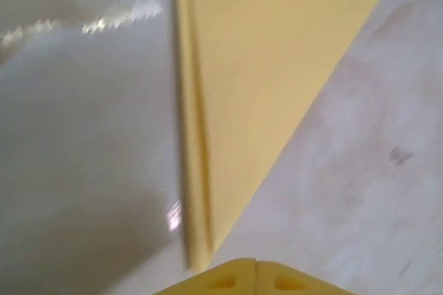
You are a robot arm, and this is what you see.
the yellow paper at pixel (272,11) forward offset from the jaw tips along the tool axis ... 0.046 m.
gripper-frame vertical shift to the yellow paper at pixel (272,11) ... 0.046 m up.
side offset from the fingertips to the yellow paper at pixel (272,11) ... 0.004 m right.
